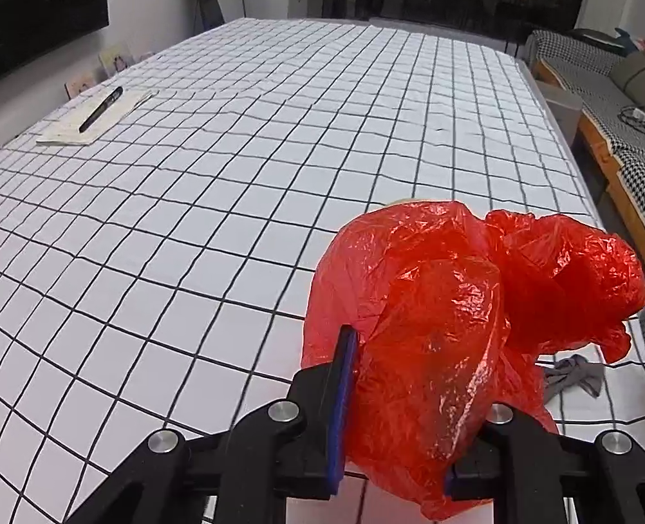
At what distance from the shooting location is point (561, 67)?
1975 mm

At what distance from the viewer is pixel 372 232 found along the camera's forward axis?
12.4 centimetres

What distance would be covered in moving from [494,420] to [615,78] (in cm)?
299.2

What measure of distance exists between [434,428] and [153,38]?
221.0cm

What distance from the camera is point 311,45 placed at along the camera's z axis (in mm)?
765

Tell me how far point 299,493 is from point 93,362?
0.741ft

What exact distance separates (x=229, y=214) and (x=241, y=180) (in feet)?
0.18

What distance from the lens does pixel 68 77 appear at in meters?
1.25

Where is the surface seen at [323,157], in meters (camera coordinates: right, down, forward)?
(-0.001, -0.112, 0.415)

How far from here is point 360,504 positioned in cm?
17.7

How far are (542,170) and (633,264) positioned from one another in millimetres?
375

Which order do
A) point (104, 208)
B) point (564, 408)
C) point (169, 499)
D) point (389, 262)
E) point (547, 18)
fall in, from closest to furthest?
point (169, 499) → point (389, 262) → point (564, 408) → point (104, 208) → point (547, 18)

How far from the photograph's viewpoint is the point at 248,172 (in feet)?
1.29

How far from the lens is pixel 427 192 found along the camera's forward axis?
37.2 centimetres

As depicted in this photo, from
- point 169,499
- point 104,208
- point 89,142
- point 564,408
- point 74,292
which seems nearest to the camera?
point 169,499

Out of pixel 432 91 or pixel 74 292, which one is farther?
pixel 432 91

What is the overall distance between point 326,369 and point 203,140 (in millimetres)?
413

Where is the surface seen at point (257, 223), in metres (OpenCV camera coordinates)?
(-0.056, -0.033, 0.335)

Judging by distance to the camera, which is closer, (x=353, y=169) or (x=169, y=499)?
(x=169, y=499)

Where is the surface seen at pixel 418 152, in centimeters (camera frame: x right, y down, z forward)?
(10.8, -12.4, 42.7)

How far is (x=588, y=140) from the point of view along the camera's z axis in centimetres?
134.3

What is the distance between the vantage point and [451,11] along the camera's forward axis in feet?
9.89

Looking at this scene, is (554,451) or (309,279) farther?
(309,279)
